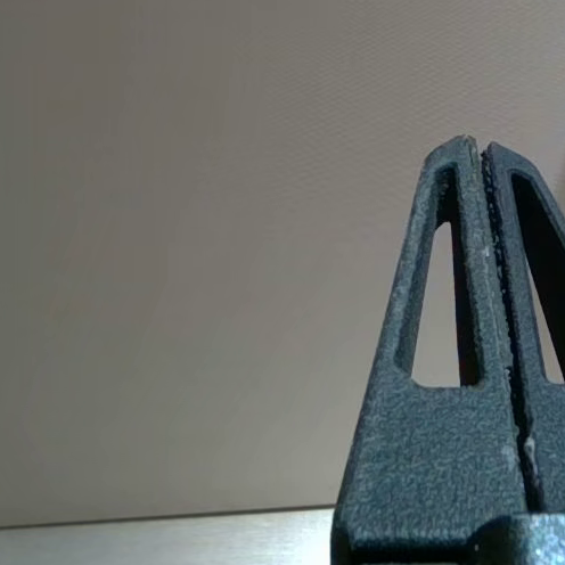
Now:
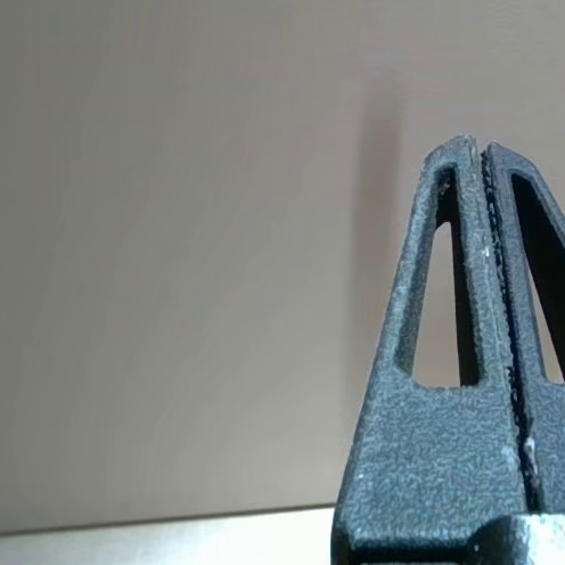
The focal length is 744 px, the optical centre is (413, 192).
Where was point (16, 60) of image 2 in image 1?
[260, 50]
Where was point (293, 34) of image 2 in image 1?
[530, 29]
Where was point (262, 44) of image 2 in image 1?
[499, 39]
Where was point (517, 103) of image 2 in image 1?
out of view
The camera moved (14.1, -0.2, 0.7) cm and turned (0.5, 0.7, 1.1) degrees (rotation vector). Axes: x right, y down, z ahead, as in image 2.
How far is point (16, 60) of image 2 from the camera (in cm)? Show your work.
Same point in image 1: (260, 50)
Lens distortion: small
Without the rotation = (260, 50) rotated by (-0.5, -0.7, -1.1) degrees = (248, 59)
Shift in x = 248 − 16 = 232 px
Pixels from centre = 248 − 413 = -165 px
Depth = (focal length × move right − pixels from centre × move ahead) / shift = (744 × 14.1 − (-165) × 0.7) / 232 = (10490.4 − (-115.5)) / 232 = 10605.9 / 232 = 45.7 cm
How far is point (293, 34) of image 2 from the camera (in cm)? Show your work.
Same point in image 1: (530, 29)
Lens distortion: small
Without the rotation = (530, 29) rotated by (-0.5, -0.7, -1.1) degrees = (517, 34)
Shift in x = 517 − 293 = 224 px
Pixels from centre = 517 − 413 = 104 px
Depth = (focal length × move right − pixels from centre × move ahead) / shift = (744 × 14.1 − 104 × 0.7) / 224 = (10490.4 − 72.8) / 224 = 10417.6 / 224 = 46.5 cm
